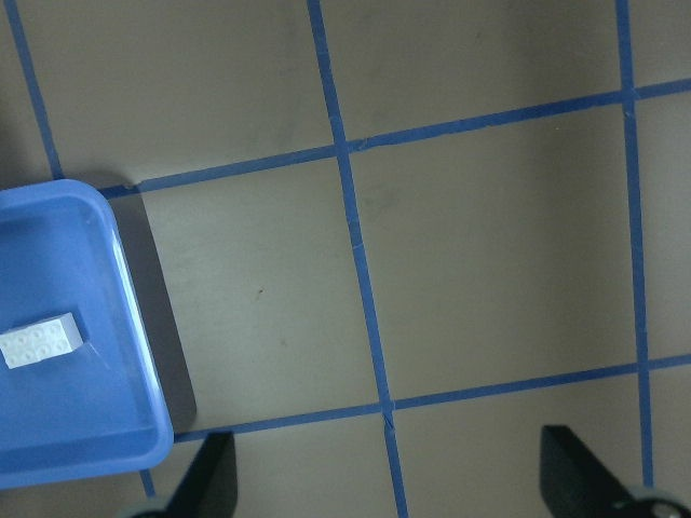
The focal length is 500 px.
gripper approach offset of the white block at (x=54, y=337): 27.7 cm
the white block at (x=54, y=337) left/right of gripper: left
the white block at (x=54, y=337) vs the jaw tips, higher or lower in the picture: higher
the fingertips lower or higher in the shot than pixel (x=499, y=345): lower
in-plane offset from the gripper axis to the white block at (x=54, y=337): 27.1 cm left, 4.2 cm down
